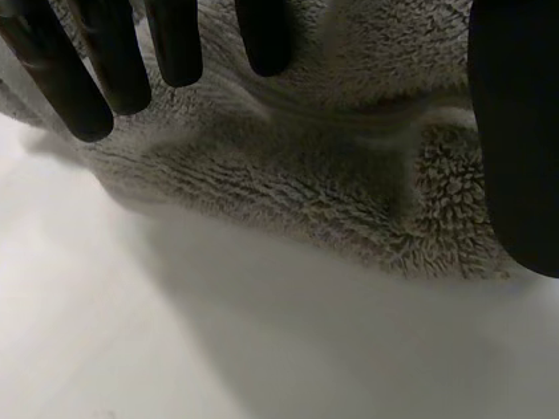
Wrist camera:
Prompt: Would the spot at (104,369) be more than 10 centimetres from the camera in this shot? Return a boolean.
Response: True

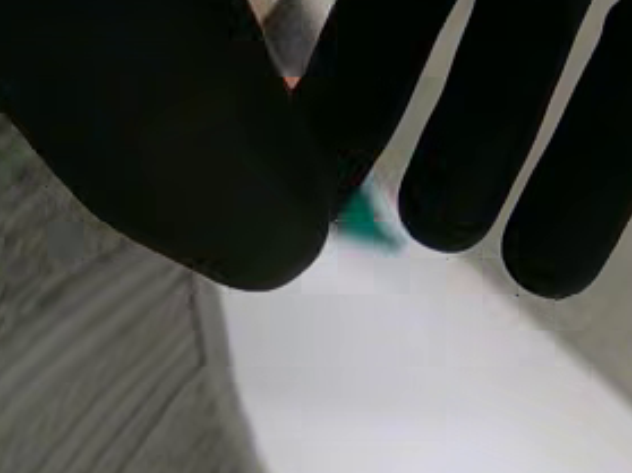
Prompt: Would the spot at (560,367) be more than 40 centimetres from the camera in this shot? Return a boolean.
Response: True

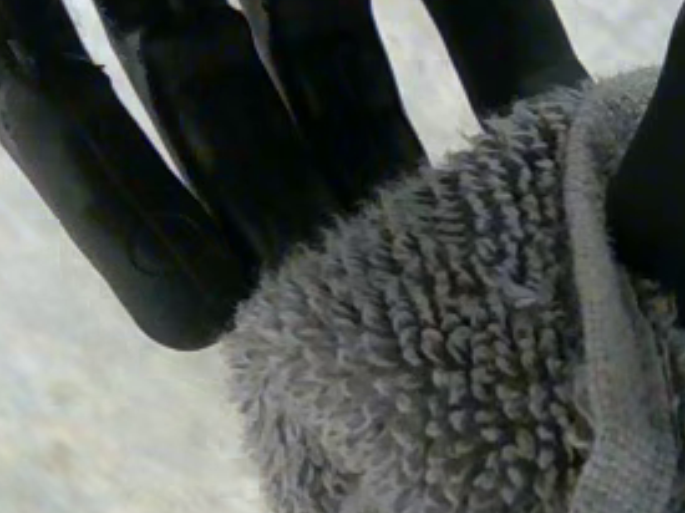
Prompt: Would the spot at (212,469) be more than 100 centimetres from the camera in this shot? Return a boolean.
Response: False

